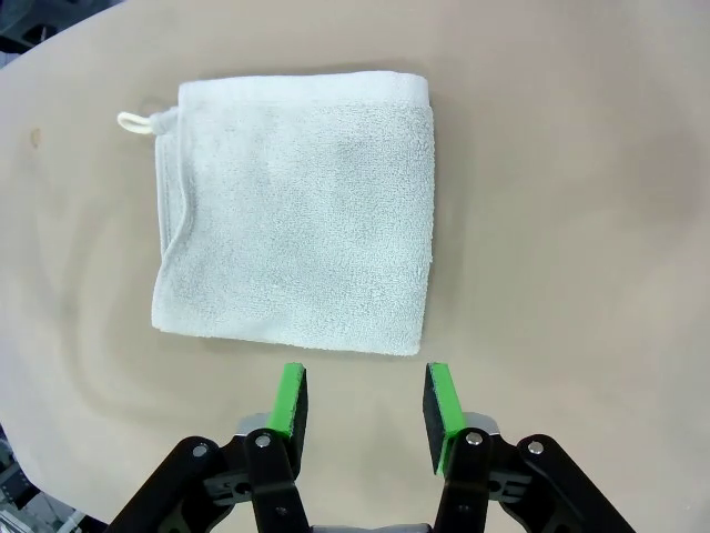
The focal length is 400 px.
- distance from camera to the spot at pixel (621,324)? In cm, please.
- approx. 24.4 centimeters
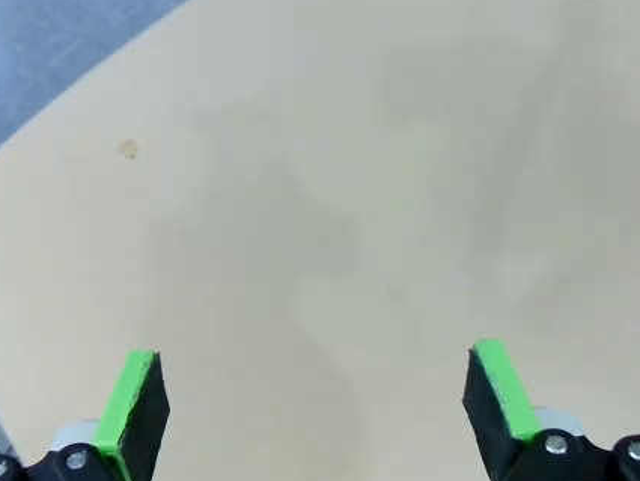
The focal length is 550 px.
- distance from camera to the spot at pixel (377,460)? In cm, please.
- approx. 41.3 centimeters
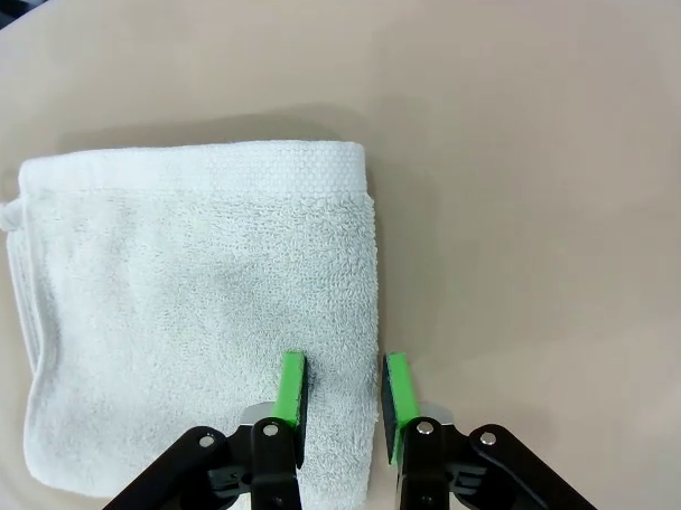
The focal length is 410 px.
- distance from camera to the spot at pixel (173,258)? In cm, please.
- approx. 14.0 centimeters
